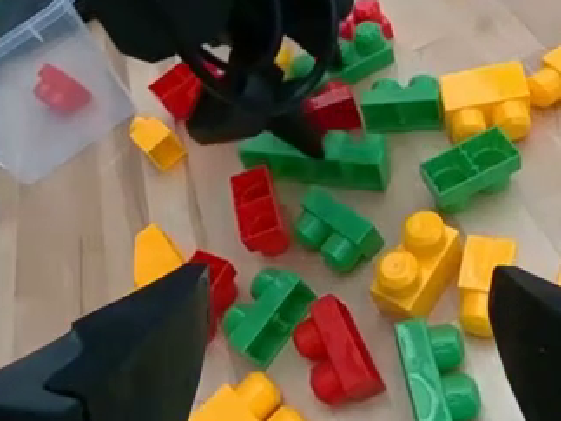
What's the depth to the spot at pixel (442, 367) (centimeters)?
Roughly 33.9 cm.
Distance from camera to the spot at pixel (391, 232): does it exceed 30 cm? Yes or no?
yes
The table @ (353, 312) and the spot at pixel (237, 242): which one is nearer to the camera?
That's the table @ (353, 312).
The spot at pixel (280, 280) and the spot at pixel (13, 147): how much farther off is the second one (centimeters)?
About 15.4 cm further away.
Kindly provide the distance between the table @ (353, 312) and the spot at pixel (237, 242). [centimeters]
approx 11.8 cm
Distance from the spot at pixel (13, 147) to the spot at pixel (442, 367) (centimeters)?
Somewhere around 44.1 cm.
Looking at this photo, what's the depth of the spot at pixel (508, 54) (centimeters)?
The camera is 47.0 cm from the spot at pixel (508, 54).
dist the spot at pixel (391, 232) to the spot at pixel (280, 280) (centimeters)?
My estimate is 9.3 cm.
